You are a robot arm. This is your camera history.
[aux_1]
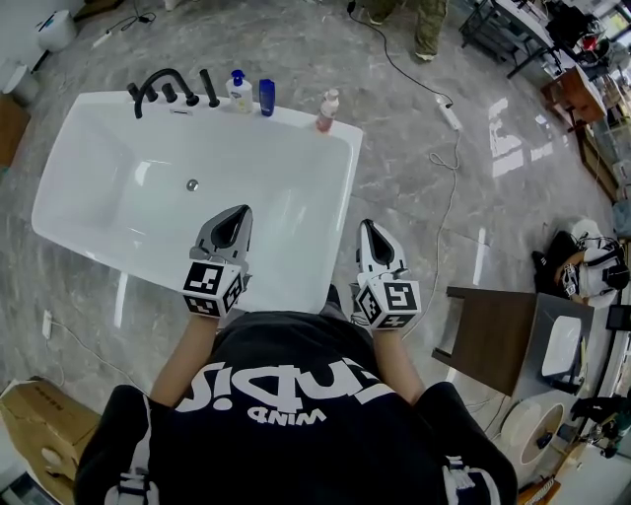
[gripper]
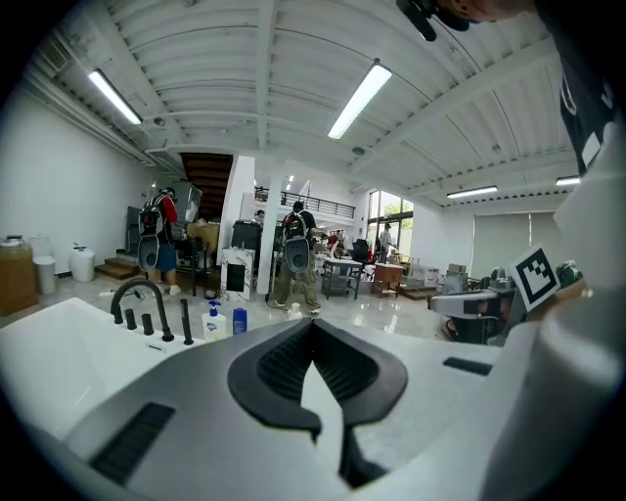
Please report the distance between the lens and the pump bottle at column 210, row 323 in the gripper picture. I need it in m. 0.44m
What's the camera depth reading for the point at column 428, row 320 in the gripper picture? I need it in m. 1.97m
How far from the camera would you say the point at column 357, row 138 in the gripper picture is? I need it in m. 2.04m
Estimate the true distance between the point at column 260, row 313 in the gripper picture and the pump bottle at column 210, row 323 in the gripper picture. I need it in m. 1.62m
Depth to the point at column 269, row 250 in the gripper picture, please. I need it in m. 2.61m
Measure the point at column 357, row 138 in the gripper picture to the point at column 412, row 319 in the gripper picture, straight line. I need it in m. 3.16m
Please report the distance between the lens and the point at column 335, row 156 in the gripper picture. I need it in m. 2.67m
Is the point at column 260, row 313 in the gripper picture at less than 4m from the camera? Yep
